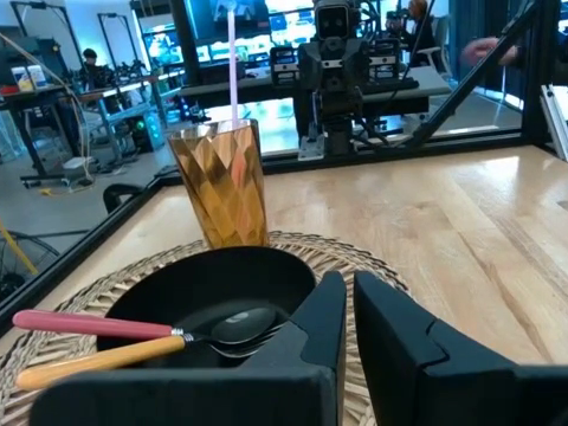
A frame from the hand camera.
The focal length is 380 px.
Where along the depth axis is the point at column 98, row 214, counting from the camera?
Approx. 322.6 cm.
Compared with the point at column 152, row 135, is the yellow spoon at column 94, row 359 farther from the camera? Reply YES or NO.
NO.
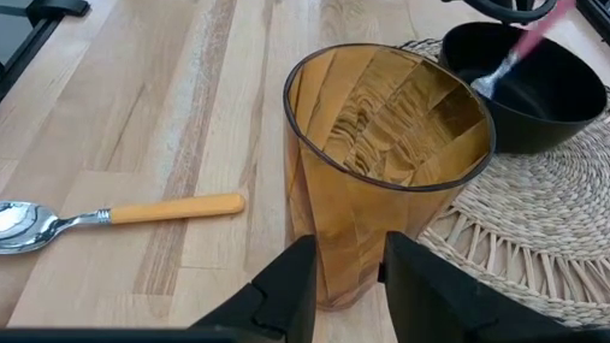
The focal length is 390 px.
Where along the depth axis is the point at column 185, row 90, counting from the camera?
Approx. 38.5 cm.
Compared with the bowl at column 536, row 100, is the point at column 321, row 135 farther from the camera? Reply YES or NO.
NO.
